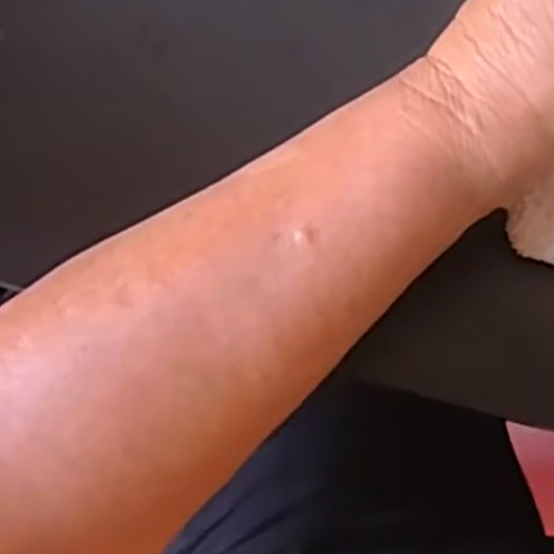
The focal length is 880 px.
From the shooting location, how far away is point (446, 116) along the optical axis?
0.22 m

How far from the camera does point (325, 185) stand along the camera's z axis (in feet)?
0.76

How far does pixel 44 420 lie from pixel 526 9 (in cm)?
15.9

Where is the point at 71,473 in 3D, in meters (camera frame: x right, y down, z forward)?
(-0.050, 0.048, 0.244)

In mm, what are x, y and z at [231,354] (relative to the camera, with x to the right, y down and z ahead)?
(-11, 19, 239)

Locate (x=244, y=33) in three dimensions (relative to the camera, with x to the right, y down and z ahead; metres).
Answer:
(-0.015, -0.109, 0.388)

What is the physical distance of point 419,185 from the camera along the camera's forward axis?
0.22 meters

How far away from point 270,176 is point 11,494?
10.3 centimetres

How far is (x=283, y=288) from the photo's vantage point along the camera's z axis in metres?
0.23

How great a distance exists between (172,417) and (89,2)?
0.696 ft

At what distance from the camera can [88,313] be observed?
245mm

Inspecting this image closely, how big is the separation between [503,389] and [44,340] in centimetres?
14.1

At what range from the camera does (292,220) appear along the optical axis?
0.23m

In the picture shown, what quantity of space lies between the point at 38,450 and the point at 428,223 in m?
0.11

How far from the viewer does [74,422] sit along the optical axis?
240 mm

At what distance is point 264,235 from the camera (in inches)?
9.24

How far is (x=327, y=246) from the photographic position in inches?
9.07

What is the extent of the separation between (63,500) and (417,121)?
0.13 m
